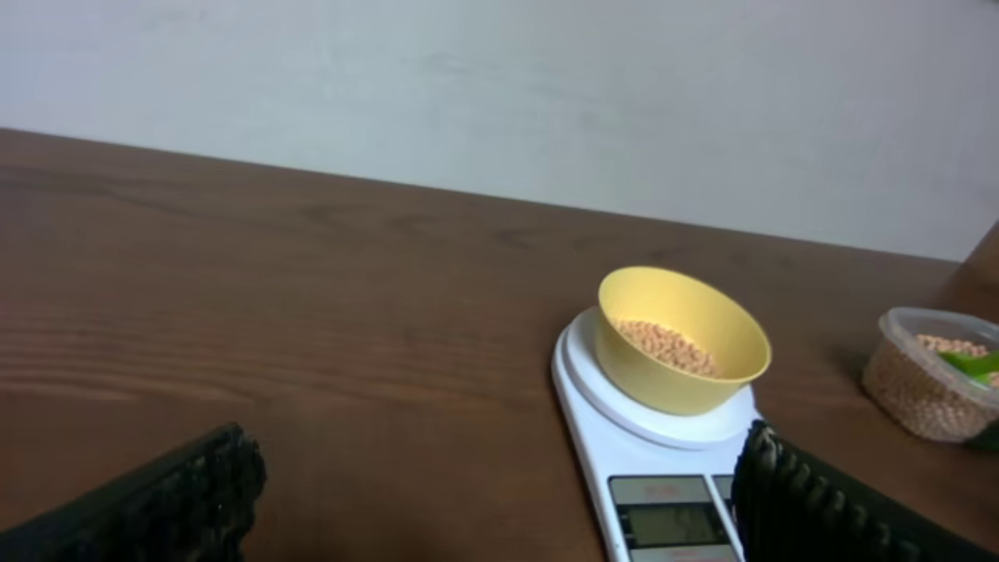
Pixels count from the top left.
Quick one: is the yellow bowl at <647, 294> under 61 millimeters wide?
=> No.
